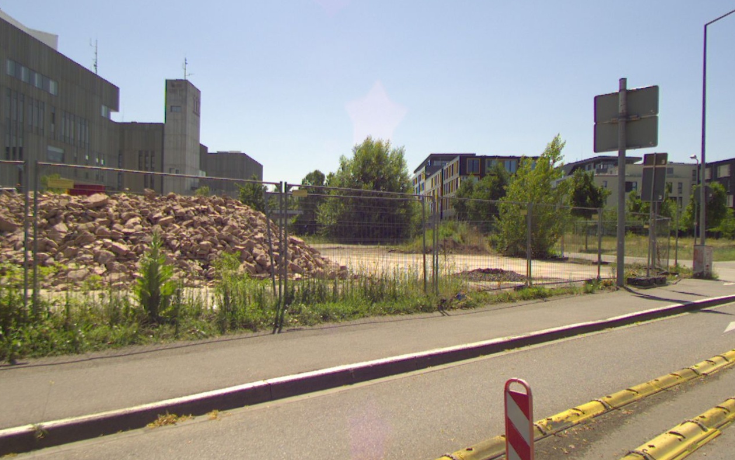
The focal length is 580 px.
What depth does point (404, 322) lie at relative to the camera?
879 cm

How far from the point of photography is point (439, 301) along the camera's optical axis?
34.8 feet

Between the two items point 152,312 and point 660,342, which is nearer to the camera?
point 152,312

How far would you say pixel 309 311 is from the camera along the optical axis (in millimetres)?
8464

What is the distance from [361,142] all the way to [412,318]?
140 feet

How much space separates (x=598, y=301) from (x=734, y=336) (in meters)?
3.34

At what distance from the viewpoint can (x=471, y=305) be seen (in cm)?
1107

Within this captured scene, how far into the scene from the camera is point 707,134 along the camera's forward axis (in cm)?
2014

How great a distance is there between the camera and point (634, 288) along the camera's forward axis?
1480 centimetres

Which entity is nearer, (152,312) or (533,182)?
(152,312)

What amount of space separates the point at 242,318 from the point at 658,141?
38.7 feet

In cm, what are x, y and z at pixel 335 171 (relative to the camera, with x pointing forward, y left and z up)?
(5219, 293, 506)

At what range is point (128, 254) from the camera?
1329cm

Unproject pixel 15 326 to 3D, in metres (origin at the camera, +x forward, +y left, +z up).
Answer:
(6.04, 3.82, -1.01)

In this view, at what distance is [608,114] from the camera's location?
15709 mm

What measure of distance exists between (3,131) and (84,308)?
7029 centimetres

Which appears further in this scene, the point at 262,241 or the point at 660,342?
the point at 262,241

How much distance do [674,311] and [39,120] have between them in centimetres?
7821

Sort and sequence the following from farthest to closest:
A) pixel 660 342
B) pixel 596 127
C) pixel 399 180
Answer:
pixel 399 180 → pixel 596 127 → pixel 660 342

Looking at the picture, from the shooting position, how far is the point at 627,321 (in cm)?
1046

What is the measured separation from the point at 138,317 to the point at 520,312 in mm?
6532

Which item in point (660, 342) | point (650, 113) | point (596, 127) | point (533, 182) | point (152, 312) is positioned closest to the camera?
point (152, 312)

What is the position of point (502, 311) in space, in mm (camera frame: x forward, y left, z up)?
(10585, -2394, -1407)
